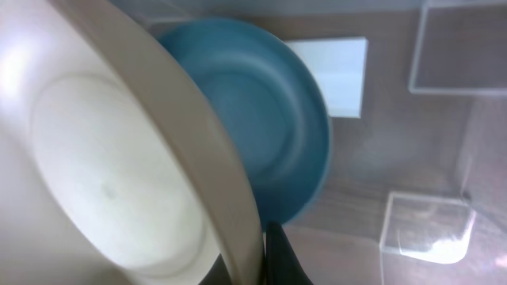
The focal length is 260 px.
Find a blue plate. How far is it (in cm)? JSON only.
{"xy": [249, 74], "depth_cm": 24.9}
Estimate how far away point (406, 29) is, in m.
0.22
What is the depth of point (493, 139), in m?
0.22
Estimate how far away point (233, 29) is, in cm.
21.0
